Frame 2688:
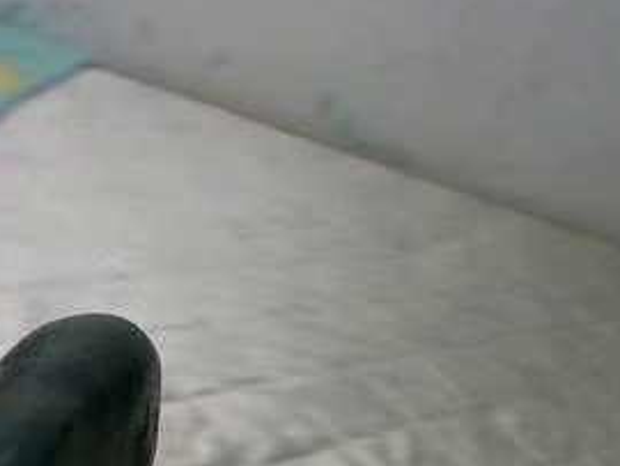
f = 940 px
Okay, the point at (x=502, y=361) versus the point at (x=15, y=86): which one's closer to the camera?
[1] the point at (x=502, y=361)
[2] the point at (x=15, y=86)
1
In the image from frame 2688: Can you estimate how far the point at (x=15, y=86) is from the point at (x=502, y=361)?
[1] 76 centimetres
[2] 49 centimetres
1
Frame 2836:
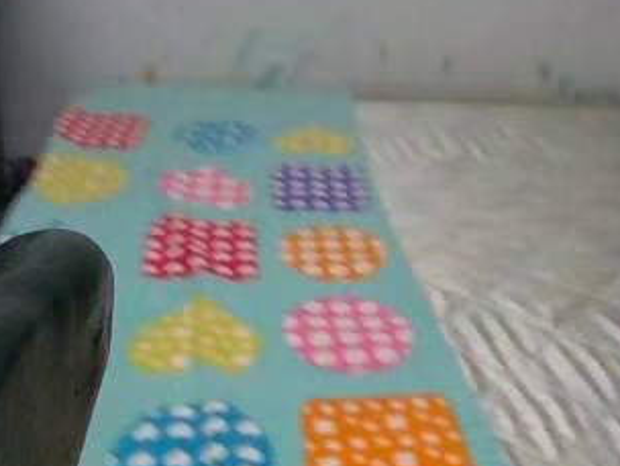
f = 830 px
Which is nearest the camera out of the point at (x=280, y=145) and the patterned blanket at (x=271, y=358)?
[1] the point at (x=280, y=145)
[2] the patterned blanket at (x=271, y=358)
2
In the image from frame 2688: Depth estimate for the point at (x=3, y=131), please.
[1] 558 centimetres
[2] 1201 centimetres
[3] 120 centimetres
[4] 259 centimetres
3
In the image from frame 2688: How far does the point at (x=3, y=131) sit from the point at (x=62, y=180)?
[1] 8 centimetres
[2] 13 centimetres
2
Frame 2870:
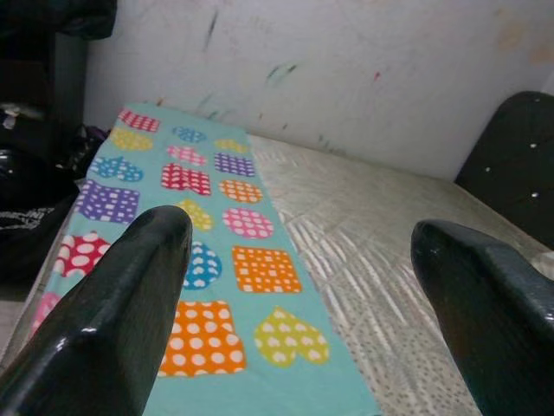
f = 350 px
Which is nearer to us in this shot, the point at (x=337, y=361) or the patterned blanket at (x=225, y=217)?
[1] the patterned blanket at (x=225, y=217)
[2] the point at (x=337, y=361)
2
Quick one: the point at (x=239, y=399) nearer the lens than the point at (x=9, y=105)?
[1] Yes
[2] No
1
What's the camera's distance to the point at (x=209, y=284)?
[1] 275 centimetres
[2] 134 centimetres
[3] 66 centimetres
3
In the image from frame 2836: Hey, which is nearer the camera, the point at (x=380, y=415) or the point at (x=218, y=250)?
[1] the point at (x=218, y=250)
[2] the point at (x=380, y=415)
2
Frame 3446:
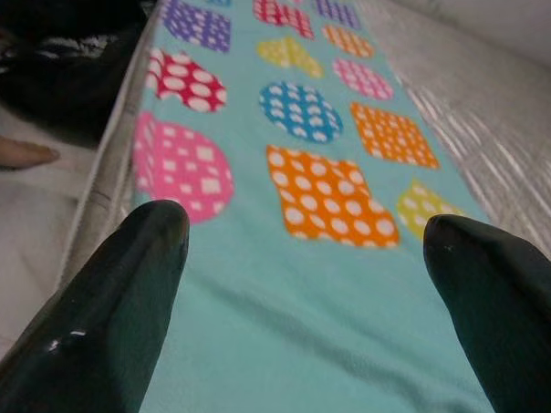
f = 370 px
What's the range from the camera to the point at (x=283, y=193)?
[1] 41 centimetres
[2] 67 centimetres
1
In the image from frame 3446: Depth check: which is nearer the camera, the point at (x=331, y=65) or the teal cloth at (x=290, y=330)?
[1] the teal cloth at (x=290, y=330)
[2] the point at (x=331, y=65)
1
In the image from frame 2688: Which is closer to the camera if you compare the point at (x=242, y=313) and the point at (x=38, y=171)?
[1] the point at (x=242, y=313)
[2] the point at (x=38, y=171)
1
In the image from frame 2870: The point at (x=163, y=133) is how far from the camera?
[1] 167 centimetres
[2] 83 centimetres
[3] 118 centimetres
3
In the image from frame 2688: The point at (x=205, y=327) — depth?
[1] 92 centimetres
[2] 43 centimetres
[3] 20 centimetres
1
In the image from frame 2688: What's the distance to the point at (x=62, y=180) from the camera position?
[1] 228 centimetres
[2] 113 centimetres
2
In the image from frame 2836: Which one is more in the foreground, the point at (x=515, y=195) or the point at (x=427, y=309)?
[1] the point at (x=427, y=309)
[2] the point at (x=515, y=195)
1
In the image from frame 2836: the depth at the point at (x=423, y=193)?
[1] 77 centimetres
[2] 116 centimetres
2
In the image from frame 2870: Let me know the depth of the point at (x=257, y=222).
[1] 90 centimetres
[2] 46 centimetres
1
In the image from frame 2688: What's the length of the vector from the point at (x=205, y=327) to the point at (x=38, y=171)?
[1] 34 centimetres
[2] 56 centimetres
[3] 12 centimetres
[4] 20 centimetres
1
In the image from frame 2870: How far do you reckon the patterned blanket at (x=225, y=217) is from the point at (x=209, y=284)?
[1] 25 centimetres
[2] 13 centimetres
1
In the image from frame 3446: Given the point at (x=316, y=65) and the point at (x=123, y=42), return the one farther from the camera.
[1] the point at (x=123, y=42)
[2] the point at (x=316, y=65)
1
